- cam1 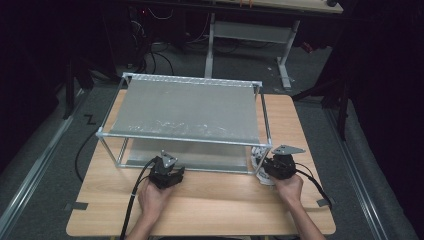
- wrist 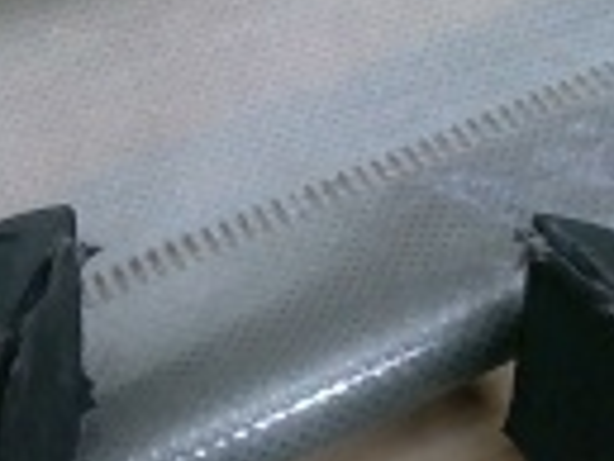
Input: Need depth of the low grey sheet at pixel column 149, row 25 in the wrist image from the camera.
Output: 13.1 cm
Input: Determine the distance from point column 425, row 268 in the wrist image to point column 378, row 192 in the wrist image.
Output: 1.2 cm
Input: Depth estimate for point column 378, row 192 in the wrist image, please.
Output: 11.3 cm
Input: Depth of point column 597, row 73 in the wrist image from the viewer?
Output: 12.7 cm
